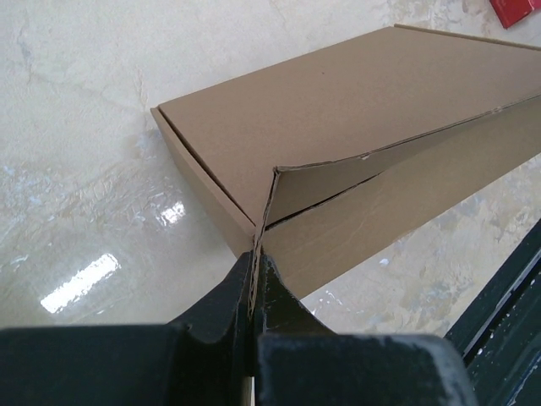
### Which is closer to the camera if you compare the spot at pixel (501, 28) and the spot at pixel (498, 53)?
spot at pixel (498, 53)

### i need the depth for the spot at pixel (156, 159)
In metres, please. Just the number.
0.299

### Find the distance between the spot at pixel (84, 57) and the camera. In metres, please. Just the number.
0.293

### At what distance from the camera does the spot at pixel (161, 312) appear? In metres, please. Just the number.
0.283

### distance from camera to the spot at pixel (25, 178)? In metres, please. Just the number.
0.269

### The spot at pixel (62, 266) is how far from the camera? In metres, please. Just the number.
0.268

